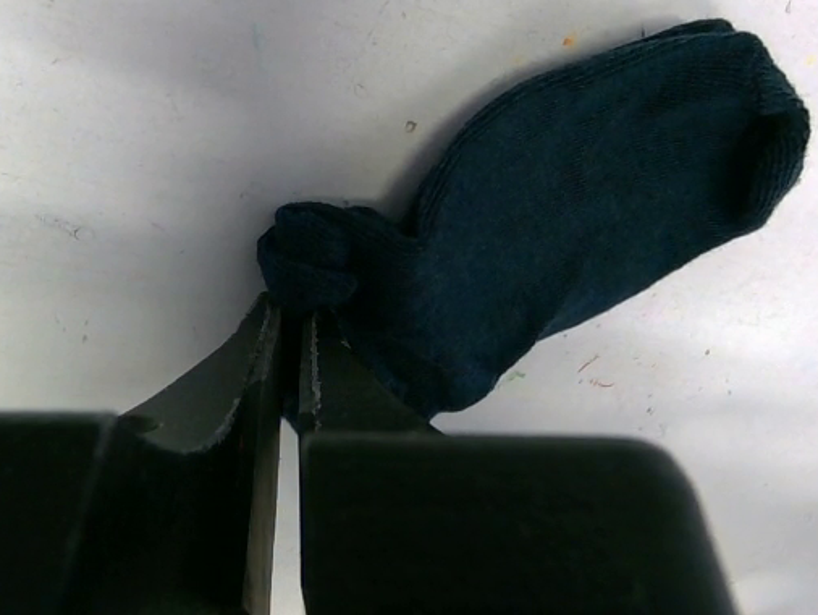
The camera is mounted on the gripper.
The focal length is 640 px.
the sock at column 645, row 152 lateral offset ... 9.0 cm to the right
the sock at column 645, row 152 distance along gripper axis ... 4.0 cm
